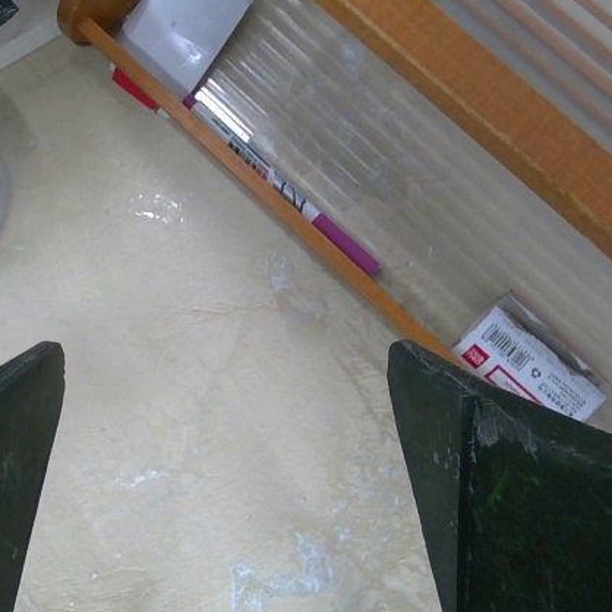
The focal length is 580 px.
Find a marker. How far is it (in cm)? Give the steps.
Position in the image: (325, 224)
Endpoints: (188, 100), (375, 270)
Span in pixels = sqrt((375 - 188)**2 + (270 - 100)**2) = 253 px
Physical span ~ 14.1 cm
Depth = focal length * physical span / span in pixels = 580 * 14.1 / 253 = 32.3 cm
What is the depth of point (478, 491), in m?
0.096
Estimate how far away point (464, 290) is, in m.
0.311
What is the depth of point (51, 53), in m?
0.345
